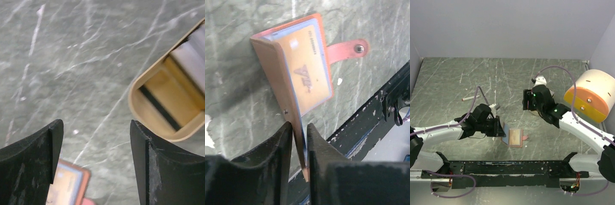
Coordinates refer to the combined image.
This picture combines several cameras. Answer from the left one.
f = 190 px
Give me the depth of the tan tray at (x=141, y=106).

286 millimetres

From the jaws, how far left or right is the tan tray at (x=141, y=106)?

64 millimetres right

